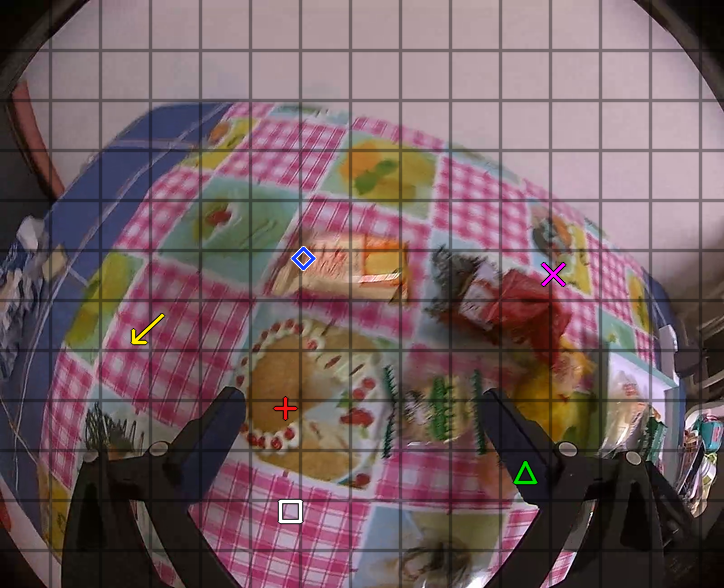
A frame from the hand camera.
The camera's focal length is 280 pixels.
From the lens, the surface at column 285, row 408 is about 17.8 centimetres away.
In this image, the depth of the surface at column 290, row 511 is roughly 14.7 centimetres.
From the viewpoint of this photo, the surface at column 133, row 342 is 17.1 centimetres away.
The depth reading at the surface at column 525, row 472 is 6.5 centimetres.
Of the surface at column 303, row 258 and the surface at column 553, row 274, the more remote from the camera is the surface at column 553, row 274.
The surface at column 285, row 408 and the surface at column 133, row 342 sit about 14.2 centimetres from each other.
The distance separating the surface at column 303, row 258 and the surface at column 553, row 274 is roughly 28.0 centimetres.
